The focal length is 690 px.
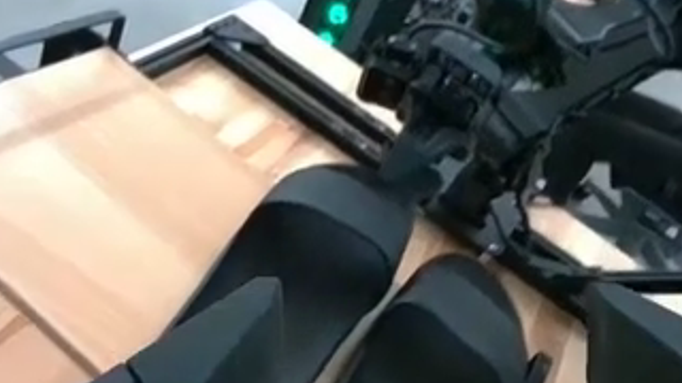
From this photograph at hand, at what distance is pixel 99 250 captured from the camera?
416mm

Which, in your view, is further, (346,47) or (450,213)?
(346,47)

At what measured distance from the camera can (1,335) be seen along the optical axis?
506 mm

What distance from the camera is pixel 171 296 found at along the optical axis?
1.362ft

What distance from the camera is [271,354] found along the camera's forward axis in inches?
3.79

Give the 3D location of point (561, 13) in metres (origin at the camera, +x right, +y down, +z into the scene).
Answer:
(0.184, -0.148, 0.565)

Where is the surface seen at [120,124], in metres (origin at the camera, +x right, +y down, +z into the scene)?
(-0.155, -0.047, 0.497)

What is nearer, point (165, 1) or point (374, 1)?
point (374, 1)

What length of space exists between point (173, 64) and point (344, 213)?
0.453 metres

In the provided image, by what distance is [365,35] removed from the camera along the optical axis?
2.211 m

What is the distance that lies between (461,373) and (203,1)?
2.516 m

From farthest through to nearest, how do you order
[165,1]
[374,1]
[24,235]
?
1. [165,1]
2. [374,1]
3. [24,235]

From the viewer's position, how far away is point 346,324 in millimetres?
414

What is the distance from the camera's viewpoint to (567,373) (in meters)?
0.729

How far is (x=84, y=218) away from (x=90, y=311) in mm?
68

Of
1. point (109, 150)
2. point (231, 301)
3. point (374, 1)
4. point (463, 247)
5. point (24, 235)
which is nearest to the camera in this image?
point (231, 301)

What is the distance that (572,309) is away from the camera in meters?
0.791

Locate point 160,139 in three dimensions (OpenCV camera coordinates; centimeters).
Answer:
(-12.8, -3.7, 50.4)

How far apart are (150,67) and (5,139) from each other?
0.345m

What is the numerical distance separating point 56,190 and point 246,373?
1.267 ft

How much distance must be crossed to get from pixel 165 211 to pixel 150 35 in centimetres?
209.2

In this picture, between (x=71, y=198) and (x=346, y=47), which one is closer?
(x=71, y=198)

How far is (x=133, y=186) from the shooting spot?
462 mm
